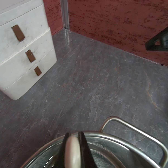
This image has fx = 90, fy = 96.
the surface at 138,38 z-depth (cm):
54.5
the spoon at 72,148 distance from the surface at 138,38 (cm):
62.6
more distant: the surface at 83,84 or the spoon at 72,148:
surface at 83,84
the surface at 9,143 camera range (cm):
27.7
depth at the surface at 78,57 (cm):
50.4
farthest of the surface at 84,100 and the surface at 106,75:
surface at 106,75
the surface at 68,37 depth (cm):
60.0
